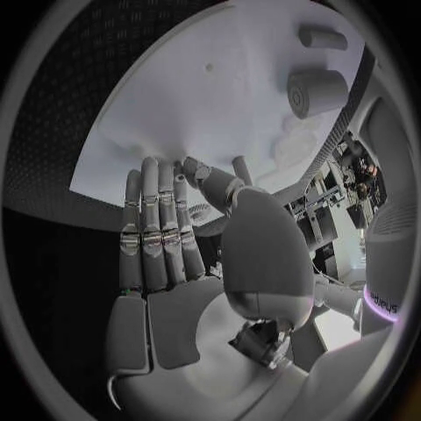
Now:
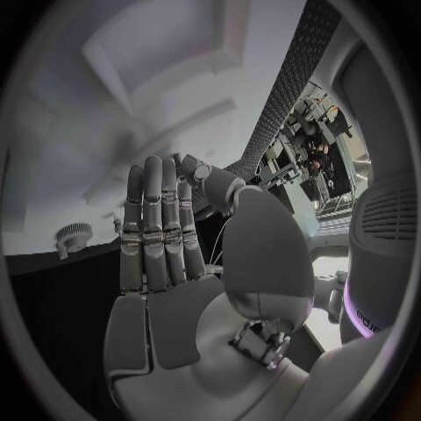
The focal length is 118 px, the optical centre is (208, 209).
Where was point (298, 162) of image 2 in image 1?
[346, 184]
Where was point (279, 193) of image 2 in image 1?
[324, 215]
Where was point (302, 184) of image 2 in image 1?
[349, 209]
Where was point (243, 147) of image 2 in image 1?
[300, 175]
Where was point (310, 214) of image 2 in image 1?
[354, 242]
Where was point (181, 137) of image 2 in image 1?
[278, 171]
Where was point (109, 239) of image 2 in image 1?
[200, 224]
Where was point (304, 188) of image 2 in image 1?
[351, 213]
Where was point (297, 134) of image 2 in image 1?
[345, 154]
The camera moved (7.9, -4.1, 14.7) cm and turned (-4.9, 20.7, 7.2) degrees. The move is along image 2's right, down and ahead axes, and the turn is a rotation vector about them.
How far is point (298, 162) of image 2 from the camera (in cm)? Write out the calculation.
Same point in image 1: (346, 184)
Lens distortion: too large to triangulate
Depth ≈ 189.6 cm
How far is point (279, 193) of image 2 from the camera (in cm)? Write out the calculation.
Same point in image 1: (324, 215)
Lens distortion: too large to triangulate
Depth ≈ 116.0 cm
